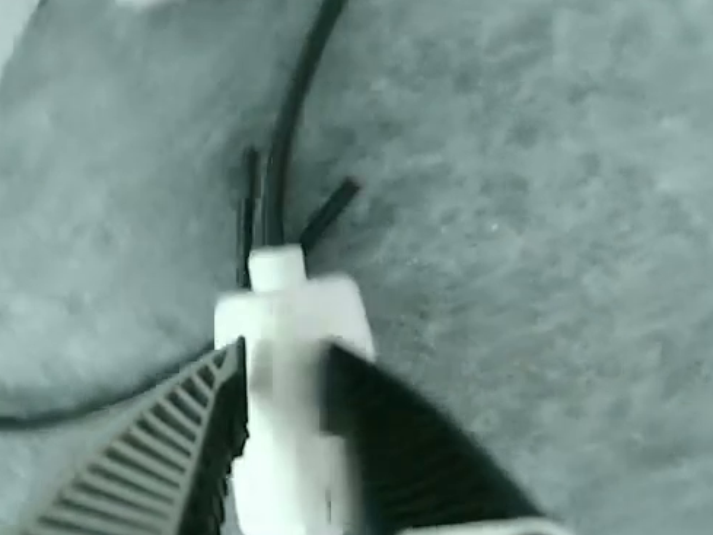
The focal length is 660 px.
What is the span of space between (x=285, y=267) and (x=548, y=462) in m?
0.077

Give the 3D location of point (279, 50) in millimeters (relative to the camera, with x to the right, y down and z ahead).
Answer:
(-15, -43, 128)

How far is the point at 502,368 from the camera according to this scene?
14.8cm

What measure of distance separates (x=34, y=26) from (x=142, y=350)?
2.73 inches

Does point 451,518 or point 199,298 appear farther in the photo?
point 199,298

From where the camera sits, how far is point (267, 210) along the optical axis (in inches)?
5.14

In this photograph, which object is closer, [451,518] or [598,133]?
[451,518]

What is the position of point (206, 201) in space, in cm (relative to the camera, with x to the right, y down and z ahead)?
(-3.1, -1.3, 13.4)

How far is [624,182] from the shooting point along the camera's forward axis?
13.8 cm

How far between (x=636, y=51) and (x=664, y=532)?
0.109 m

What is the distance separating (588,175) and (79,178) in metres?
0.103

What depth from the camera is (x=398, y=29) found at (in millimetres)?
128

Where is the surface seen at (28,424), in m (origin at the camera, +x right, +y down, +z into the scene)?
(-0.072, 0.034, 0.142)

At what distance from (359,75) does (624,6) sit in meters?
0.051

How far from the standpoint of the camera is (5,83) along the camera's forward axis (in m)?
0.127

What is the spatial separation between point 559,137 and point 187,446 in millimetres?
91

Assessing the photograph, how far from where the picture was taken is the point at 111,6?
12.5 cm

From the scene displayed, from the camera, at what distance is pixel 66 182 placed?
0.433 ft

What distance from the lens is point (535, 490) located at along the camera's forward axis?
0.157m

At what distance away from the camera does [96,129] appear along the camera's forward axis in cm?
13.0

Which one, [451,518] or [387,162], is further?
[387,162]
